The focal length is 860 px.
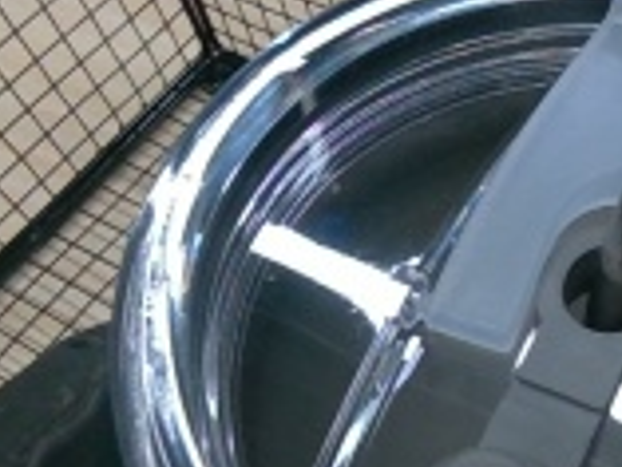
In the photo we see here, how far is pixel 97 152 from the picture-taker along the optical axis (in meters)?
0.369

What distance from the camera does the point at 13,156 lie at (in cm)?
37.7

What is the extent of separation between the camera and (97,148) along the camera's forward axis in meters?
0.370

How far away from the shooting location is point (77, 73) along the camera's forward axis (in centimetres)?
39.8

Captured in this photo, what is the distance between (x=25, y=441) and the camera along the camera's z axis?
6.8 centimetres

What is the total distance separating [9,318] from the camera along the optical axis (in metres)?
0.329

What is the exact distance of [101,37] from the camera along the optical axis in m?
0.409
